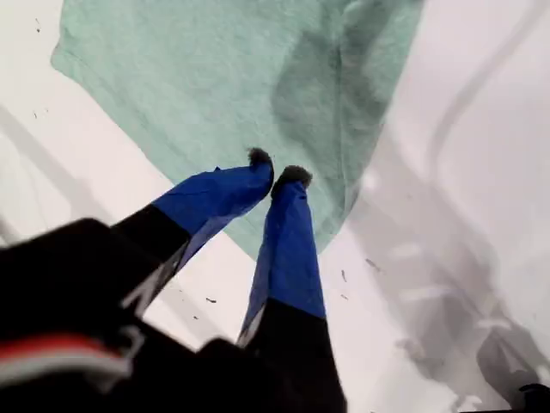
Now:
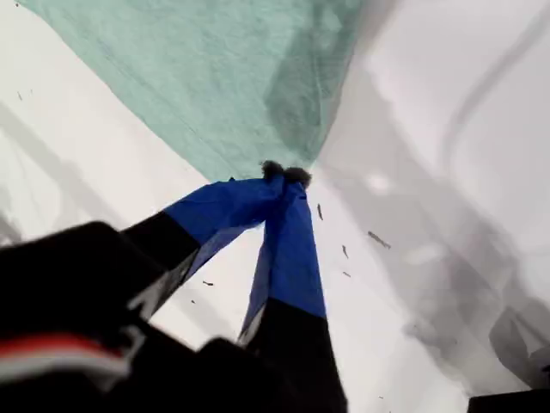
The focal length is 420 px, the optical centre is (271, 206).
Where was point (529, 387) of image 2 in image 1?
[509, 405]
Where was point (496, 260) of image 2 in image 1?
[482, 286]
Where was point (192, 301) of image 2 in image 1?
[195, 317]
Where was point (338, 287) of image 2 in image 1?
[336, 306]
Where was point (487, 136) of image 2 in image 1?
[476, 175]
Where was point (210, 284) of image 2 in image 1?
[213, 301]
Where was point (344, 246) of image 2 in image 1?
[343, 271]
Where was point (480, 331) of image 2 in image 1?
[467, 351]
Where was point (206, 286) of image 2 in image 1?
[209, 303]
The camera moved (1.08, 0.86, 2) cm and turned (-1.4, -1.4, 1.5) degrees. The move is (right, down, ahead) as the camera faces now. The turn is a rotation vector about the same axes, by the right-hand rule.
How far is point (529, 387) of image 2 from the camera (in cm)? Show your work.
Same point in image 1: (509, 405)
Lens distortion: small
Corrected for the turn = (509, 405) rotated by (1.4, 1.4, -1.5) degrees = (525, 389)
Disparity in x = 525 − 529 = -4 px, too small to triangulate
Depth by eye ≈ 24.5 cm
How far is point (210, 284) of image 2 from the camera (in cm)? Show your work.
Same point in image 1: (213, 301)
Lens distortion: small
Corrected for the turn = (213, 301) rotated by (1.4, 1.4, -1.5) degrees = (226, 291)
Disparity in x = 226 − 210 = 16 px
Pixels from centre = 226 − 271 = -45 px
Depth = (focal length × move right − pixels from centre × move ahead) / disparity = (420 × 1.08 − (-45) × 2) / 16 = (453.6 − (-90)) / 16 = 543.6 / 16 = 34.0 cm
